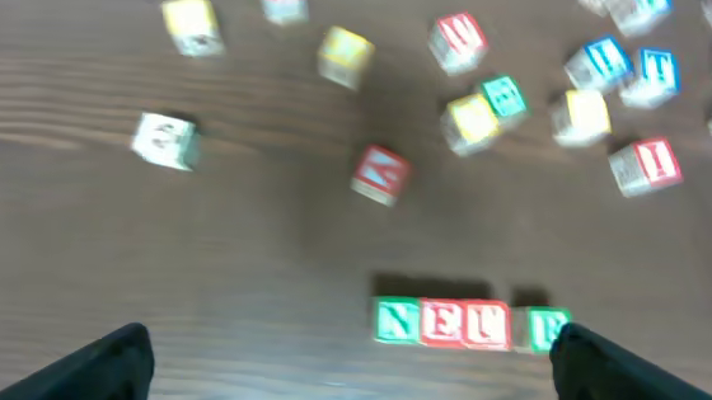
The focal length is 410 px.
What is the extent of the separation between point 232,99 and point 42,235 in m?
0.18

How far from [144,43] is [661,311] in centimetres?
47.3

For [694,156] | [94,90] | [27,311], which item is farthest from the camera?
[694,156]

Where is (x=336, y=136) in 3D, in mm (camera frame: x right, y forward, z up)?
(-16, 338, 52)

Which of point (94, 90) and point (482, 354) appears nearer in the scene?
point (482, 354)

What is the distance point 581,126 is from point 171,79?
33.4 cm

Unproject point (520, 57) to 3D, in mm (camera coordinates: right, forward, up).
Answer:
(147, 371, 127)

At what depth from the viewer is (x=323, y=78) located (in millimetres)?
351

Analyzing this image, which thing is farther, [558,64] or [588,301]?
[558,64]

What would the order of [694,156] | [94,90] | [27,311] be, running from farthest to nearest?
1. [694,156]
2. [94,90]
3. [27,311]

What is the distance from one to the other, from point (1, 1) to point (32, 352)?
29.8 cm

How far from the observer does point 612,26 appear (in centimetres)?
38.7

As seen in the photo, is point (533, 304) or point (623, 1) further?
point (623, 1)

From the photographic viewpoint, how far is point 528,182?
34.0cm

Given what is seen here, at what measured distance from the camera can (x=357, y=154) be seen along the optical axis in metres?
0.34

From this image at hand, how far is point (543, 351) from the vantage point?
27.7 centimetres

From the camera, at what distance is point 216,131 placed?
0.33 metres

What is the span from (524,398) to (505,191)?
6.11 inches

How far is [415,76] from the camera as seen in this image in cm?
35.7

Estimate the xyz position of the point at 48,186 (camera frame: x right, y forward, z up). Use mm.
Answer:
(-237, 311, 11)

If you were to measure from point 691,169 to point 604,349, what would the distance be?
0.37m

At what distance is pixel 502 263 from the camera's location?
1.052 ft

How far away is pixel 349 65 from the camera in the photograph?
325 mm
